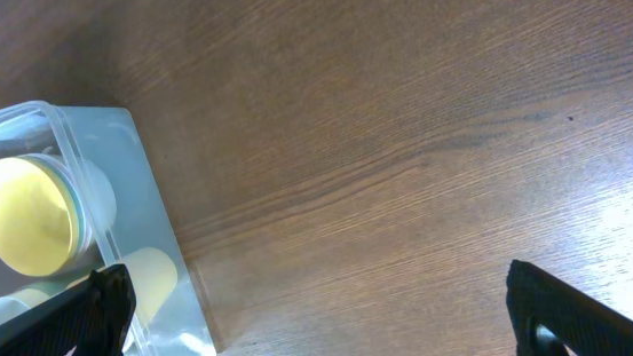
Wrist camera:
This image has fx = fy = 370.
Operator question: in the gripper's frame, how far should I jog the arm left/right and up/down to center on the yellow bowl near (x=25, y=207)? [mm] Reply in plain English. It's 279 mm to the left and 129 mm down in the gripper's frame.
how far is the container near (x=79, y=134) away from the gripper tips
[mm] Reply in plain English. Distance is 292 mm.
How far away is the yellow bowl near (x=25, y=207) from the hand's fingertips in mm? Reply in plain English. About 382 mm straight-line.
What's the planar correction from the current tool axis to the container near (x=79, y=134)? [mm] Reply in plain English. The in-plane displacement from the gripper axis to the container near (x=79, y=134) amounts to 195 mm to the left and 46 mm down.
